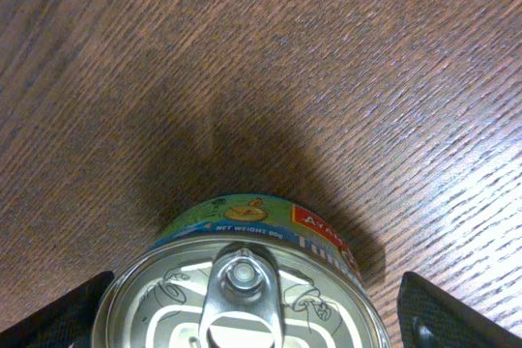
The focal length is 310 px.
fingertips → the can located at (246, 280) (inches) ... 1.1
